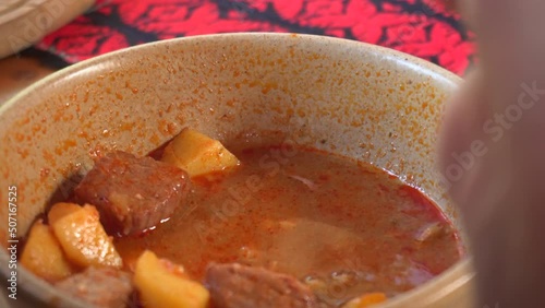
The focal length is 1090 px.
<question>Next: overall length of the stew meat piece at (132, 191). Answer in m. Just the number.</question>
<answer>0.040</answer>
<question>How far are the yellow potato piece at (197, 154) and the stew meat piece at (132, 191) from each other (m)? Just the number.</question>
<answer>0.039</answer>
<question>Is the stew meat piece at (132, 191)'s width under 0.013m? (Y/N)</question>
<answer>N.</answer>
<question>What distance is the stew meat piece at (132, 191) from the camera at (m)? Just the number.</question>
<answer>0.392</answer>
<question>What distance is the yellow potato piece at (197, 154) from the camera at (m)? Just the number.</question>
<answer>0.421</answer>
